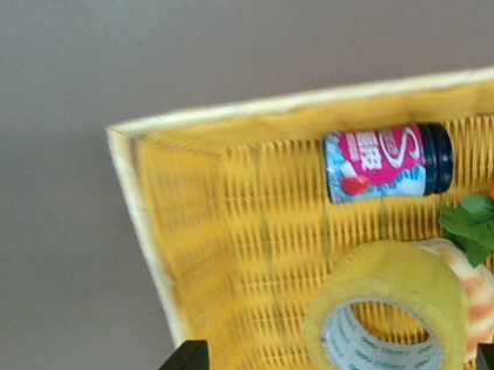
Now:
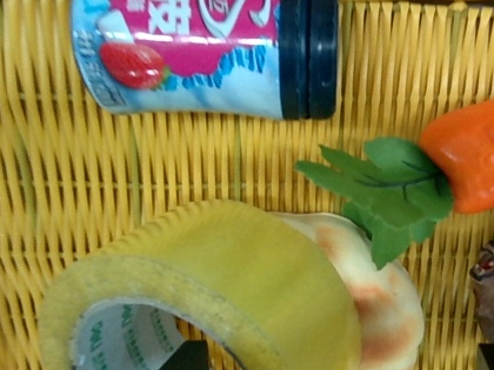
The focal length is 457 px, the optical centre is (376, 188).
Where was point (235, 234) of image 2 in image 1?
[402, 259]
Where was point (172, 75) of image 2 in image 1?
[372, 186]
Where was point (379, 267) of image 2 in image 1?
[474, 266]
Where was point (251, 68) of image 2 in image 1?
[411, 178]
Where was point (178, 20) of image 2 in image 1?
[375, 161]
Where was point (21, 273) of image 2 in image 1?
[262, 294]
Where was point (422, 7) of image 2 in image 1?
[482, 118]
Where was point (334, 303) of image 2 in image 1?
[457, 289]
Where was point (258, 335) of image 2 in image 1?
[434, 307]
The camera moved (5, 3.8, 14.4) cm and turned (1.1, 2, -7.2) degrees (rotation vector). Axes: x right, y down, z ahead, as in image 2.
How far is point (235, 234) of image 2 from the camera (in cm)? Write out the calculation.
Match in image 1: (402, 259)
Lens distortion: small
Corrected for the turn = (402, 259) rotated by (-1.1, -2, 7.2) degrees = (376, 270)
Shift in x = 376 - 235 = 141 px
Pixels from centre = 376 - 376 = 0 px
Depth = (focal length * move right - pixels from centre * move ahead) / shift = (457 * 5 - 0 * 14.4) / 141 = (2285 - 0) / 141 = 2285 / 141 = 16.2 cm
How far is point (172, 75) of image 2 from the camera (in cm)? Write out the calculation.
Match in image 1: (372, 186)
Lens distortion: small
Corrected for the turn = (372, 186) rotated by (-1.1, -2, 7.2) degrees = (356, 193)
Shift in x = 356 - 172 = 184 px
Pixels from centre = 356 - 376 = -20 px
Depth = (focal length * move right - pixels from centre * move ahead) / shift = (457 * 5 - (-20) * 14.4) / 184 = (2285 - (-288)) / 184 = 2573 / 184 = 14.0 cm
